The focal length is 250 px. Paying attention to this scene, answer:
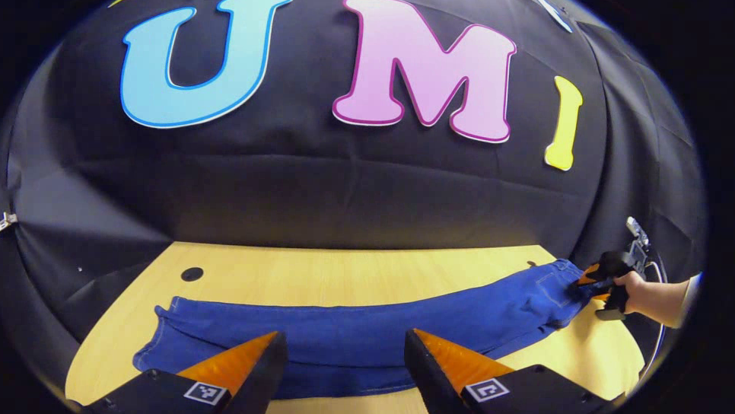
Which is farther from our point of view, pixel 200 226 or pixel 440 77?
pixel 200 226

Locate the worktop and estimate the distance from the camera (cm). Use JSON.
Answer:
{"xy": [344, 271], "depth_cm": 49.0}

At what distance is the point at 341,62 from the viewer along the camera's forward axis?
0.317 m

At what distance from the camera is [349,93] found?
343mm

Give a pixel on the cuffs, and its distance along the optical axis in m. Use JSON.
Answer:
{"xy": [161, 328], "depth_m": 0.244}

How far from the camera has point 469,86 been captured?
36.5 centimetres

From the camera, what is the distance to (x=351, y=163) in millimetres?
412

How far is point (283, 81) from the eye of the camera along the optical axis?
314mm

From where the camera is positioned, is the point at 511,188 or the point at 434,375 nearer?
the point at 434,375

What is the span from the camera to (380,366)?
26.9 centimetres

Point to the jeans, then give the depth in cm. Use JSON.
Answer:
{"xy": [344, 331], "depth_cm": 32.6}

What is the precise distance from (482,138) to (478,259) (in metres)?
0.339

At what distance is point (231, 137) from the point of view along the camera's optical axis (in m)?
0.341

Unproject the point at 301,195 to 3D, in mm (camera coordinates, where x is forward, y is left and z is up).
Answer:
(439, 121, 24)

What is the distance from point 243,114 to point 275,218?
241 mm

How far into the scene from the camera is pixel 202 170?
363mm

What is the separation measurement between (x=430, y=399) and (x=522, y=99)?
567 mm

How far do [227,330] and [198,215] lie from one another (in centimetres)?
28.9

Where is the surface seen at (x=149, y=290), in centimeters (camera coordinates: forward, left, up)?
(31.9, 44.3, -18.5)

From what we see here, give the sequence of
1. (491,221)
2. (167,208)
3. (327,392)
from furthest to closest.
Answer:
(491,221) > (167,208) > (327,392)
